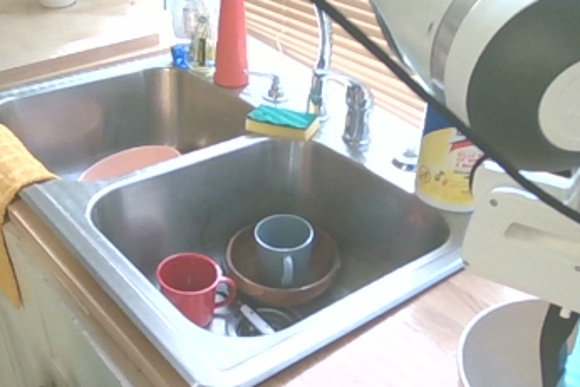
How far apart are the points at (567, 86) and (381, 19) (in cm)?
15.0
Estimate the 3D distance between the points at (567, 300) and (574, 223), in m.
0.06
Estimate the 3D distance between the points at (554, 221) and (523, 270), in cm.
4.4
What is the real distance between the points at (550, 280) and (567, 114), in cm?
17.5
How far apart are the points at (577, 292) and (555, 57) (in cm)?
20.3
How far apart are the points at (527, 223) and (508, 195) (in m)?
0.02
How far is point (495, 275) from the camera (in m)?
0.45
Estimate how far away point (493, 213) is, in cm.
42.7
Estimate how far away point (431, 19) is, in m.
0.33
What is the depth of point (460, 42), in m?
0.29
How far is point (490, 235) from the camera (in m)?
0.44
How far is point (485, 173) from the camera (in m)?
0.43
